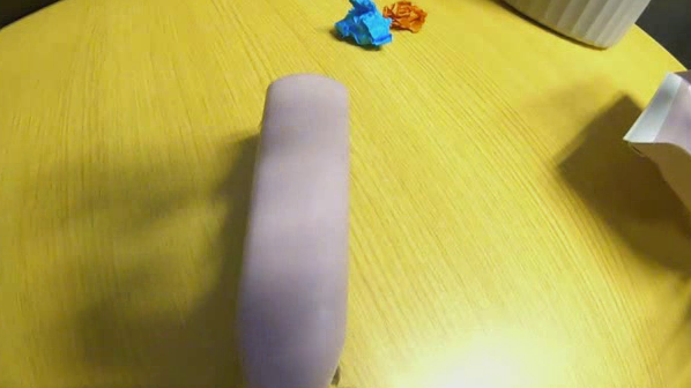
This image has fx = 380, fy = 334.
* **nearer of the point at 363,144 and the point at 178,328:** the point at 178,328
* **the point at 393,328 observed depth:** 0.15 m
* **the point at 530,177 or the point at 552,266 farther away:** the point at 530,177
* **real distance the point at 552,266 to the point at 467,359:** 0.08 m
* **range to the point at 467,359:** 0.15 m
* **the point at 110,222 depth estimate:** 0.16 m
* **estimated 3D distance, the point at 393,328 to the point at 363,144:** 0.11 m
